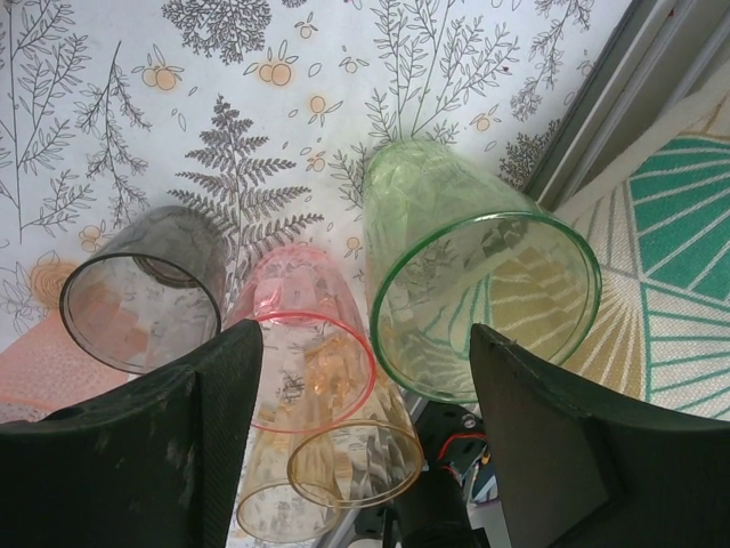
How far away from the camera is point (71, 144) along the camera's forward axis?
0.24 metres

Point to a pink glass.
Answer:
(302,343)

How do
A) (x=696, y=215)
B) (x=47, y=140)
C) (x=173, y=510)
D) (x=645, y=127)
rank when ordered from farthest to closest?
(x=645, y=127)
(x=47, y=140)
(x=696, y=215)
(x=173, y=510)

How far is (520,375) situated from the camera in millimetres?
98

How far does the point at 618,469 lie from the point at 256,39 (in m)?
0.24

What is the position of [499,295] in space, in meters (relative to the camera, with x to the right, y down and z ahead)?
(0.070, 0.010, 0.227)

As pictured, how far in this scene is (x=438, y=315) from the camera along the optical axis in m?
0.24

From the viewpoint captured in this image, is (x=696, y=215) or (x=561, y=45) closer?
(x=696, y=215)

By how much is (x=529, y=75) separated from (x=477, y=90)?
3.0 cm

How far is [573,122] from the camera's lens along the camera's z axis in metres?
0.27

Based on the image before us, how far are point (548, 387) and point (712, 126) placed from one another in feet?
0.60

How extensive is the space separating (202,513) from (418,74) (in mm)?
228

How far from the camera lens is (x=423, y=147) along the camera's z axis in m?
0.24

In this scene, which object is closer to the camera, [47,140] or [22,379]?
[22,379]

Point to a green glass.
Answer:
(479, 251)

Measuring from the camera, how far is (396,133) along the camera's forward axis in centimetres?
25.9

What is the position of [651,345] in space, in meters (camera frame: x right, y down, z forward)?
(0.132, 0.032, 0.201)

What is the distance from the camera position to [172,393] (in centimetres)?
8.5

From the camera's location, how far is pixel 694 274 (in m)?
0.19
